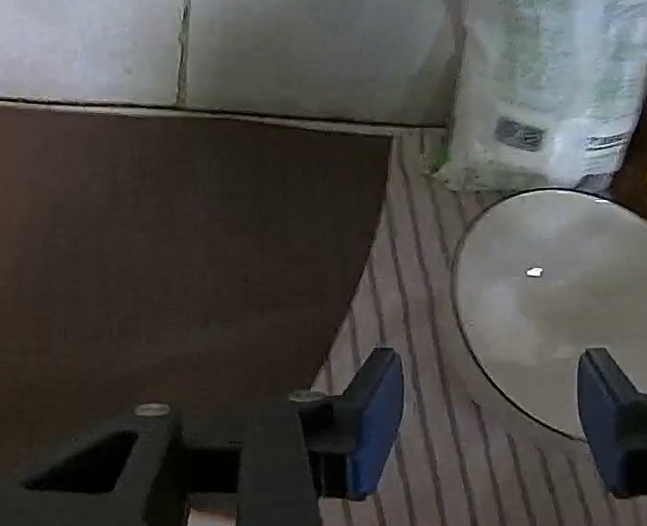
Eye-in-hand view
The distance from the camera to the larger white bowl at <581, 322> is 12 in.
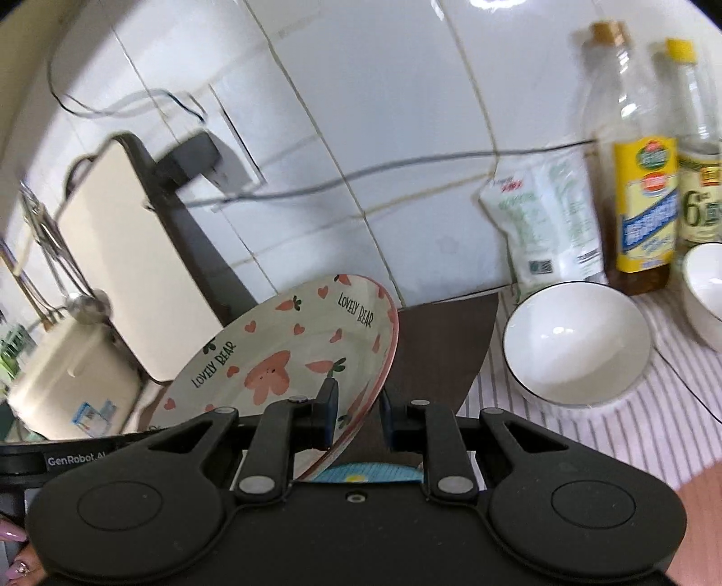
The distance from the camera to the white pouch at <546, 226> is 10 in.
